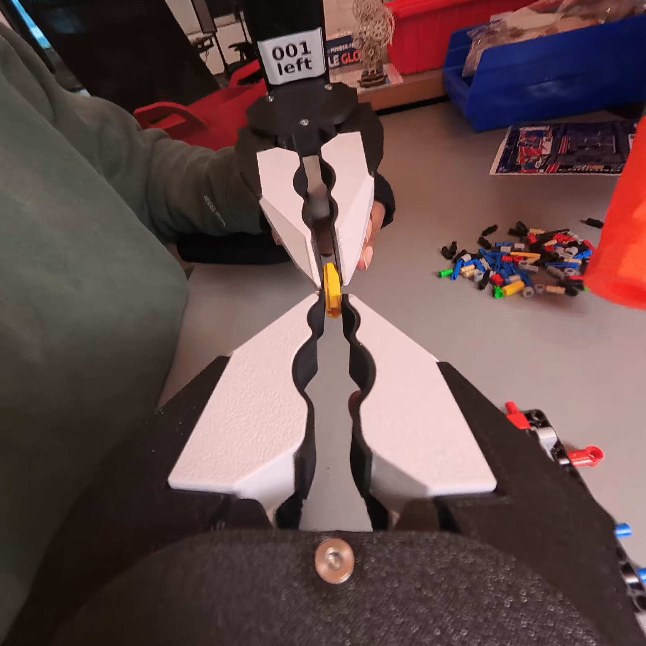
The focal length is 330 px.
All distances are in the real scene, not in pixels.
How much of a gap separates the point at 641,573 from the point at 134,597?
0.623ft

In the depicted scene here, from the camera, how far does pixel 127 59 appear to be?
0.97 metres

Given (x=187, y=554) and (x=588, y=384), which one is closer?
(x=187, y=554)

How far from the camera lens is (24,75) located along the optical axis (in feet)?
0.91

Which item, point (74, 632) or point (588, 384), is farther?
point (588, 384)

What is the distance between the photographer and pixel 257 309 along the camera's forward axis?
314mm

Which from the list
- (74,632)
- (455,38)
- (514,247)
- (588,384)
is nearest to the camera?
(74,632)

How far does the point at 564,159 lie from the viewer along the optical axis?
0.39 m

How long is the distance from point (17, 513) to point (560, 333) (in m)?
0.33

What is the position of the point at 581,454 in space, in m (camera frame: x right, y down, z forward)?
(0.130, 0.066, 0.162)

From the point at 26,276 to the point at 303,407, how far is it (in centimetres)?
21.8

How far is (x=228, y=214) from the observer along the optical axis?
33.9 centimetres

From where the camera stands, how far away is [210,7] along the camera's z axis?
13.575 ft

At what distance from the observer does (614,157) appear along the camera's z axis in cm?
37.0

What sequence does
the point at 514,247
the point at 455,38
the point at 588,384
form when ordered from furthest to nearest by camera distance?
the point at 455,38, the point at 514,247, the point at 588,384

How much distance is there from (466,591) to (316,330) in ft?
0.27

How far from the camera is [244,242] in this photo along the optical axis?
0.37 m

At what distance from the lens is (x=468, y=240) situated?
1.054ft

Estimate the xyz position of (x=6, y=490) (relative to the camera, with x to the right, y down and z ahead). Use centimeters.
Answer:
(-15.2, 8.1, 16.7)

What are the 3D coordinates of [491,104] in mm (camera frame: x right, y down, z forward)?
(241, -310, 469)

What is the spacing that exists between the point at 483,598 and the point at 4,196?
0.977 feet

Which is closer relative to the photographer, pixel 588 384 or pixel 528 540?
pixel 528 540

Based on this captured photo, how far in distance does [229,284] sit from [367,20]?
58.0cm
